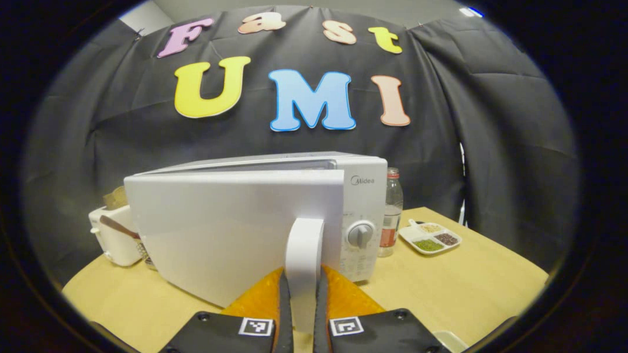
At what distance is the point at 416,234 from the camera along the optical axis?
475 millimetres

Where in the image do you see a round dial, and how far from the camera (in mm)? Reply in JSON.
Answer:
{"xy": [359, 233], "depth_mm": 269}

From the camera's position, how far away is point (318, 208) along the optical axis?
133mm

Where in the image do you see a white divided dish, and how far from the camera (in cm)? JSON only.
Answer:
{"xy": [430, 236], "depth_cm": 45.0}

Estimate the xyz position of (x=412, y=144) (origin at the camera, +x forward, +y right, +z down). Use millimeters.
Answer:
(810, 481, -182)

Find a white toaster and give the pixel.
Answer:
(112,236)

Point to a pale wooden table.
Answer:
(453, 286)

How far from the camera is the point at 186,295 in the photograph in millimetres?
239

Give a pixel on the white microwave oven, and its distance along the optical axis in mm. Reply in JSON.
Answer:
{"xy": [255, 217], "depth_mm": 140}

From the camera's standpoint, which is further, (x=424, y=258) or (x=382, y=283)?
(x=424, y=258)

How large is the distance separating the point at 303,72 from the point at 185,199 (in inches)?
30.95

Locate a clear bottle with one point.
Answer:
(392,210)

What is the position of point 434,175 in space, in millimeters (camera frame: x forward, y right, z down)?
(834, 630, -12)

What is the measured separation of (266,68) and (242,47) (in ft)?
0.69

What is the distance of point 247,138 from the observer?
666mm

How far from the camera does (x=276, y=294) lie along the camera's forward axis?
9.1 cm

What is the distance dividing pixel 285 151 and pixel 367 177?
0.50m

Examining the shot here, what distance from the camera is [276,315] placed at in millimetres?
71

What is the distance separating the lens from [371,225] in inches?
10.83

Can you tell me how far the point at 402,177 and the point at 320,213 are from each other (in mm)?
778

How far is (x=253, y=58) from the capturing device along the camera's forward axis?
65.0 centimetres

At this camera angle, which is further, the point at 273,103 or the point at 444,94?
the point at 444,94

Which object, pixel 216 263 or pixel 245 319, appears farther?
pixel 216 263
